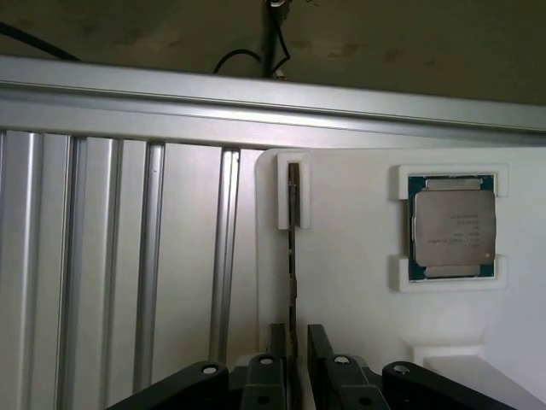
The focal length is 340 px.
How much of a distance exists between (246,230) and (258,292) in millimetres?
34

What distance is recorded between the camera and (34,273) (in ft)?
0.576

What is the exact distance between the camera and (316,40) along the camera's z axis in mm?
1045

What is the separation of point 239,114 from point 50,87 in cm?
9.9

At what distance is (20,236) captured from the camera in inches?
6.87

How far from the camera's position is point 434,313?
0.590ft

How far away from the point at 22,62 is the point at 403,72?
1105 millimetres

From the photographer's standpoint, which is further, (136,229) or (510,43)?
(510,43)

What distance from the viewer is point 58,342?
176mm

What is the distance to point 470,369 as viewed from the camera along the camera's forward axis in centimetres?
16.2

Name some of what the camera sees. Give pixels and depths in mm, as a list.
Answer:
- ram (292, 256): 158 mm
- processor chip (451, 226): 167 mm

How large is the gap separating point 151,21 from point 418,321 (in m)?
1.132

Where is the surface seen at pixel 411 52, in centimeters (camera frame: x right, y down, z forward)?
(44.7, -50.2, 106.8)

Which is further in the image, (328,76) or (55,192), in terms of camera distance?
(328,76)

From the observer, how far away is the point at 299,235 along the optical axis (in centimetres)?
17.6

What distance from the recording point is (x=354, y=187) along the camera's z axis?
17.7 centimetres

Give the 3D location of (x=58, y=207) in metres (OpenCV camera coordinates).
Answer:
(-0.113, -0.001, 0.176)
